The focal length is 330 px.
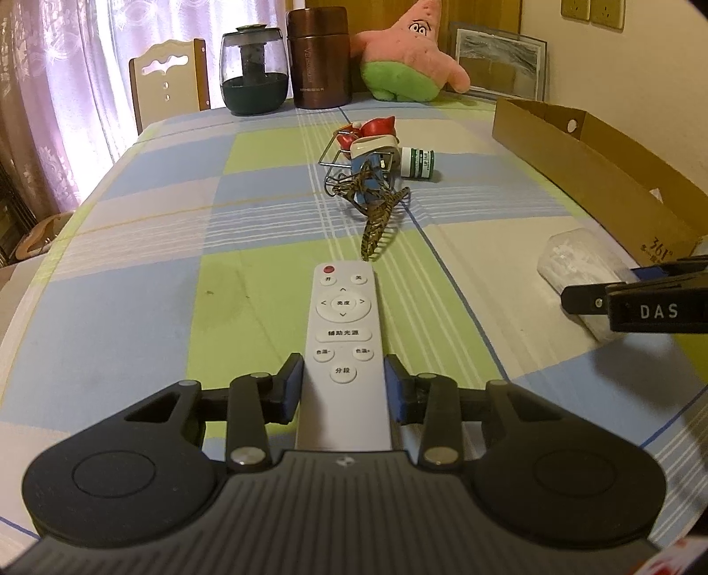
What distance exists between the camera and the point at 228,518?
1.64 inches

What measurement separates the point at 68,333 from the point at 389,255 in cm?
25.4

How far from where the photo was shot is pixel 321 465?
0.189ft

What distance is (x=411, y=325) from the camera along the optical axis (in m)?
0.193

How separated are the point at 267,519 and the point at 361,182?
25.0 centimetres

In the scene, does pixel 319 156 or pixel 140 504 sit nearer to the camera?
pixel 140 504

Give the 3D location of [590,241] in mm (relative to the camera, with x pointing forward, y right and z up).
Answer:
(194, 182, 29)

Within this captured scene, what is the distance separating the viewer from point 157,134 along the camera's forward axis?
49.6 centimetres

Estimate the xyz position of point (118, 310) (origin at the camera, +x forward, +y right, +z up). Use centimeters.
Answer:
(20.1, -16.5, -2.1)

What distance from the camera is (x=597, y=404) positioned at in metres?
0.140

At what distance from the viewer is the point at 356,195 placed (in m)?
0.265

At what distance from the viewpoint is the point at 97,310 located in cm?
20.0

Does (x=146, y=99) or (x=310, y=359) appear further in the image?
(x=146, y=99)

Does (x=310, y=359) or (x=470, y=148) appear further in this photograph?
(x=470, y=148)

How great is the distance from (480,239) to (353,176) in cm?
11.7

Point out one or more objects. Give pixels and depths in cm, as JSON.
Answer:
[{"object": "remote", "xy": [344, 336], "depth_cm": 16.3}]

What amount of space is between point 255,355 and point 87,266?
0.670 ft

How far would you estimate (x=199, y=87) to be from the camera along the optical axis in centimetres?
95.2
